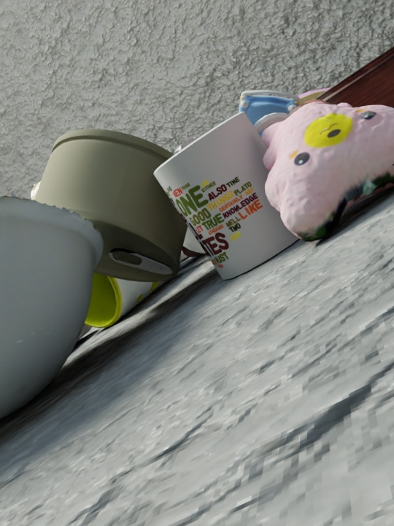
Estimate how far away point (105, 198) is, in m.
0.50
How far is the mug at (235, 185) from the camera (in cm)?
46.3
